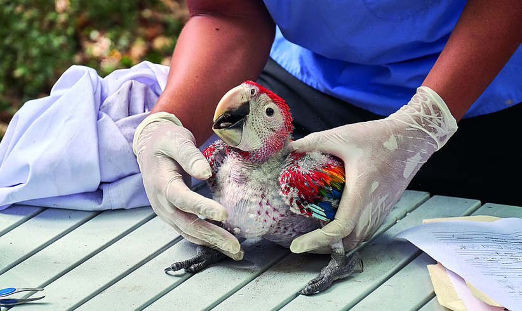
Q: What width must the gripper clear to close on the latex glove seen at 376,165?
a. 13.6 centimeters b. 9.3 centimeters c. 6.4 centimeters
A: b
Q: I want to know how far the parrot chick seen at 270,180 is from the camera.
a. 72.0 centimeters b. 20.7 centimeters c. 38.6 centimeters d. 134.5 centimeters
A: a
